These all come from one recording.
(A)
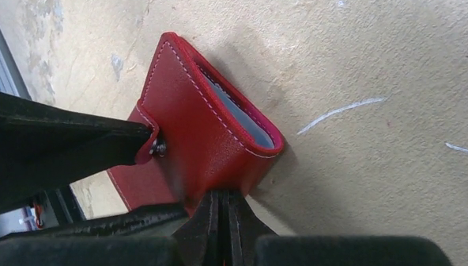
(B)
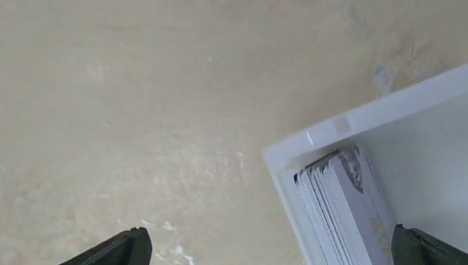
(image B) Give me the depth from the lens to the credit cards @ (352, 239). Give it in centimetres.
About 21.0 cm from the camera.
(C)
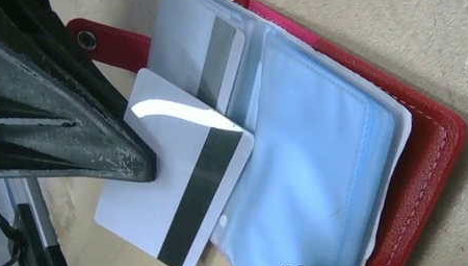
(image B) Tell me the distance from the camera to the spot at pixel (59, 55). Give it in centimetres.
The spot at pixel (59, 55) sits about 33.7 cm away.
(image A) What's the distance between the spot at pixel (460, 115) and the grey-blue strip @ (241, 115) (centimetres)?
Best guess: 7.7 cm.
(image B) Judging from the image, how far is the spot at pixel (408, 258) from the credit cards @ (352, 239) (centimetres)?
About 8.4 cm apart.
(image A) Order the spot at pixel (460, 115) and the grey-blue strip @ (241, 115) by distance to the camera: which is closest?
I'd say the spot at pixel (460, 115).
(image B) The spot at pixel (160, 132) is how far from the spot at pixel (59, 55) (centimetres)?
Estimated: 9.9 cm.
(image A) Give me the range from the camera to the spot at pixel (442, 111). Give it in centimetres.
I'd estimate 9.5 cm.
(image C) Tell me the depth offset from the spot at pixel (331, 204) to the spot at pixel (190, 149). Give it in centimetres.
It's 5.3 cm deeper.
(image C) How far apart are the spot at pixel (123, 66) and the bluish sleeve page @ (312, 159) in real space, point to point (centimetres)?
14.9 cm
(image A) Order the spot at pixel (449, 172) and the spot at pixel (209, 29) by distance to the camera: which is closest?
The spot at pixel (449, 172).
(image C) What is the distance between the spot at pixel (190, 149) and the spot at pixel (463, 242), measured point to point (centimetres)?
They're about 11.3 cm apart.
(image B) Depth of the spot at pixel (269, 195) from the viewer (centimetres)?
Maybe 28.4 cm.
